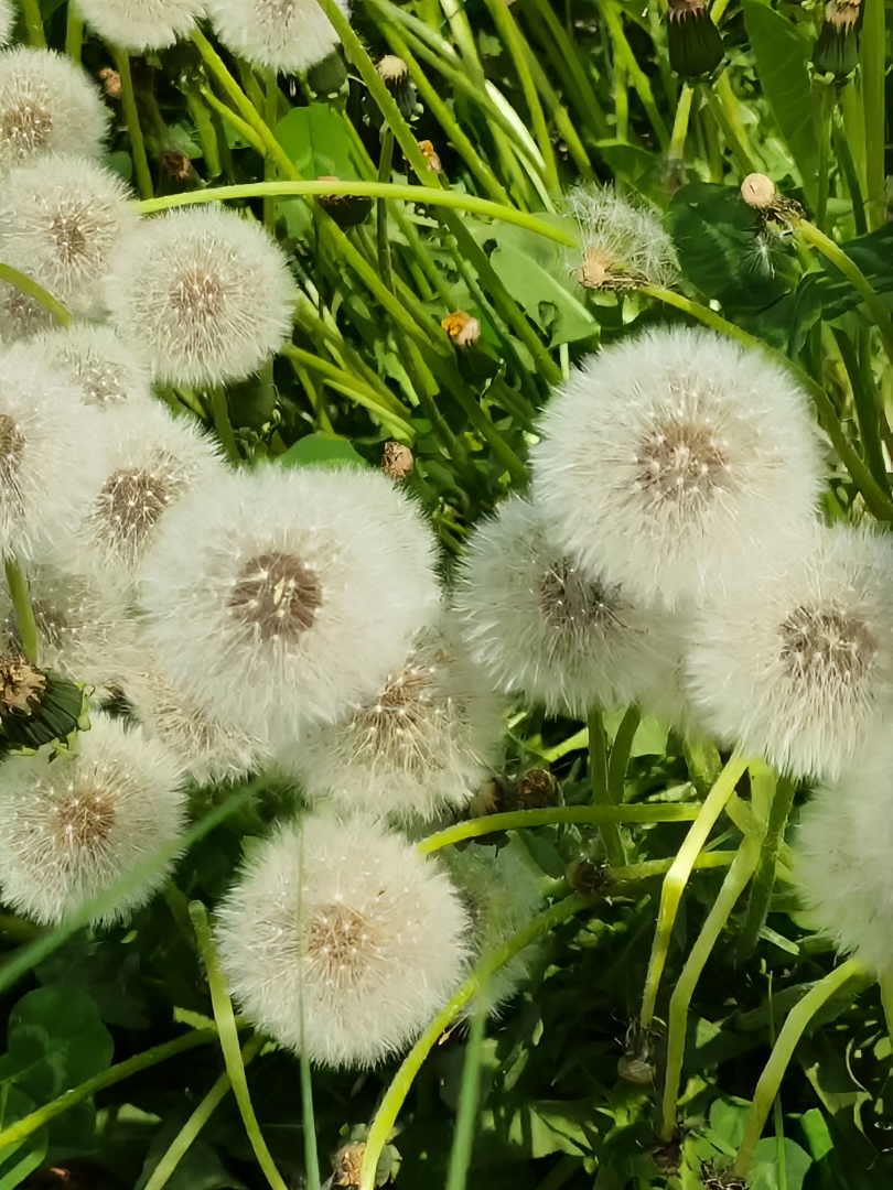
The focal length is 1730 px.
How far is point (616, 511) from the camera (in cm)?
27.1
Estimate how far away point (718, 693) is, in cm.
26.9
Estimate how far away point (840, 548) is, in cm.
27.4
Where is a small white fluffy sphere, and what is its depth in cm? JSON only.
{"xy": [287, 594], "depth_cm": 27.6}
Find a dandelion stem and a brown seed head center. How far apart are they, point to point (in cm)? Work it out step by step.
Dandelion stem: at (681, 877), depth ≈ 28.3 cm
Brown seed head center: at (277, 596), depth ≈ 27.6 cm
Gap across the image ≈ 8.0 cm
Depth gap = 28.3 − 27.6 = 0.7 cm
Distance = √(gap across the image² + depth gap²) = √(8.0² + 0.7²) = 8.0 cm
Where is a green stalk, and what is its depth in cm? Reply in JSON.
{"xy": [556, 817], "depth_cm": 30.1}
